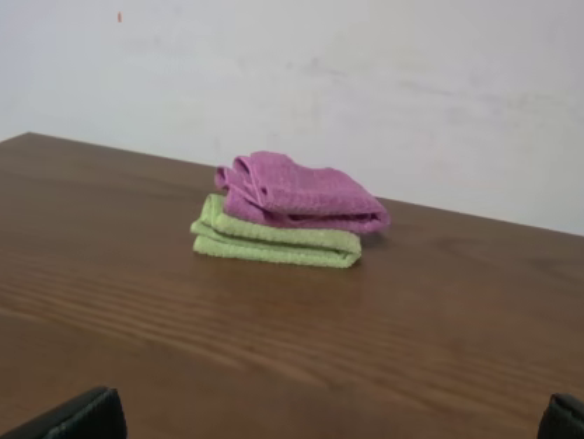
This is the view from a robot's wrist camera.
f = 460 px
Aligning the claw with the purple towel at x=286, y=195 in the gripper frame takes 4.0 centimeters to the left and 6.6 centimeters down.
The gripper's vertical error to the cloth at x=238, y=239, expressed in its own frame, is 10.8 centimeters down.
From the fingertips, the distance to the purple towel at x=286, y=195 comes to 34.0 centimeters.
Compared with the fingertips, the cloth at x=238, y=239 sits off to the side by 8.7 centimeters to the left.
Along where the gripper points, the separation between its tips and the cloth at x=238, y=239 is 32.8 centimeters.
